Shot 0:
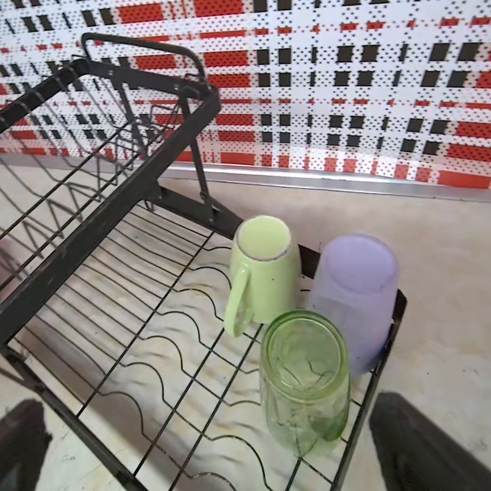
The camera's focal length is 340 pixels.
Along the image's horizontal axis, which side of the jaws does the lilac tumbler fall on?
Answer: right
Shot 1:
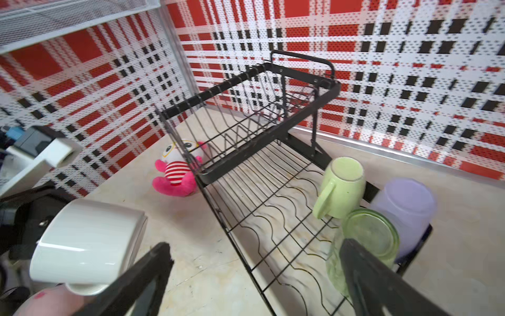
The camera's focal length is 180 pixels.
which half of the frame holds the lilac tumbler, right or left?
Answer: right
